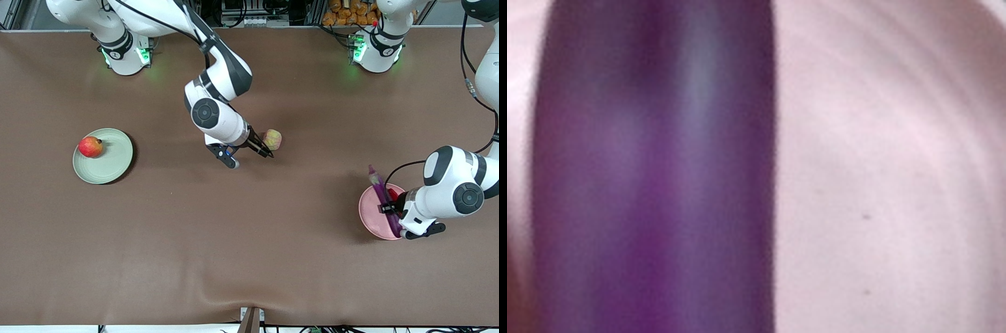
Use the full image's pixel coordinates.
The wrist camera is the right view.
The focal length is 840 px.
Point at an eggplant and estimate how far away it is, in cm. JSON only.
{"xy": [661, 228], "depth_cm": 12.2}
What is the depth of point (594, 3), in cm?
12.6
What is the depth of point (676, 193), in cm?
12.2
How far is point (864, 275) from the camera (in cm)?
18.9
